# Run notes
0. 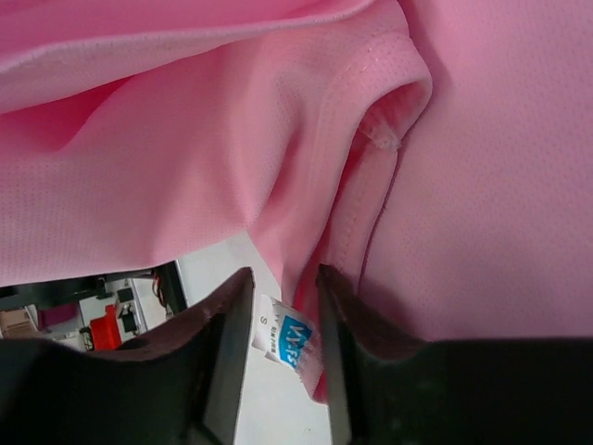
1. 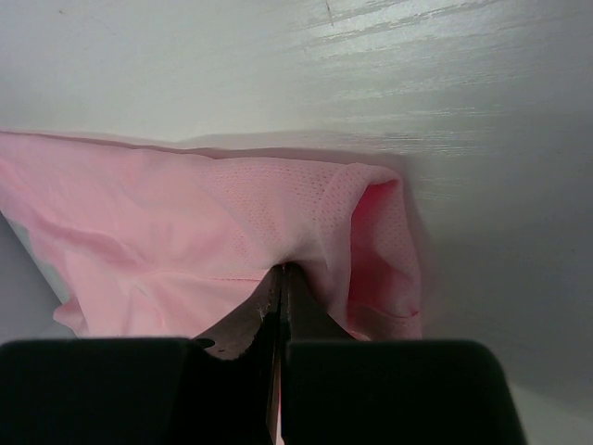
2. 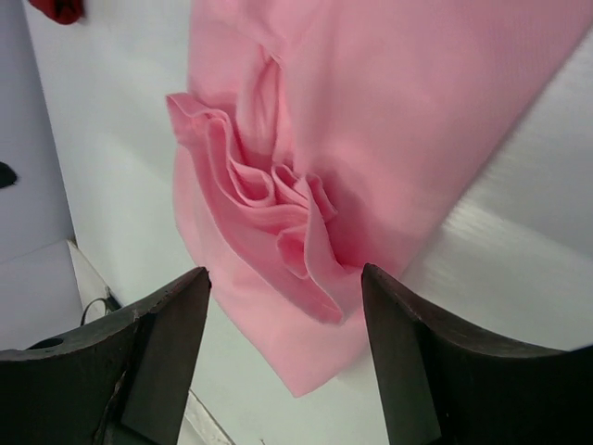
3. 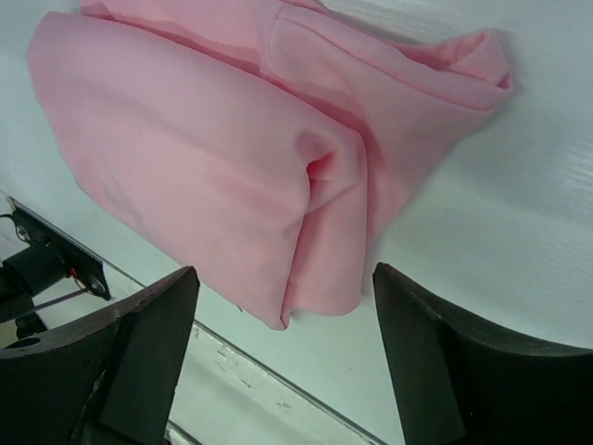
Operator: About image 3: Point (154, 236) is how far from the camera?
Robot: 287 mm from the camera.
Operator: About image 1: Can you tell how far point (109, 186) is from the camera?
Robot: Close to 235 mm.
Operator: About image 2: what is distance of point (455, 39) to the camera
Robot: It's about 153 mm away.
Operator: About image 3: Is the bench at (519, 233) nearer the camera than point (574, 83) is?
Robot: no
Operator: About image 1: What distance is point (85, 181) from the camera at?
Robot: It's 259 mm away.
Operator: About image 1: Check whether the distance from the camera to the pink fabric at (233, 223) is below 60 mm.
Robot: no
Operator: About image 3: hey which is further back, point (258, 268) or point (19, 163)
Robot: Point (19, 163), I'd say.
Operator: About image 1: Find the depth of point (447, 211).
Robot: Roughly 97 mm from the viewpoint.
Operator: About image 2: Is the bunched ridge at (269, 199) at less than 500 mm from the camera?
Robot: yes
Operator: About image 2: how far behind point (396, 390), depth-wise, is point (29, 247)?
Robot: Looks like 624 mm.
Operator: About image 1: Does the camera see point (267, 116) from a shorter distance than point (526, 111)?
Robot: no
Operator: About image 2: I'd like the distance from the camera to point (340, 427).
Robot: I'd estimate 305 mm.
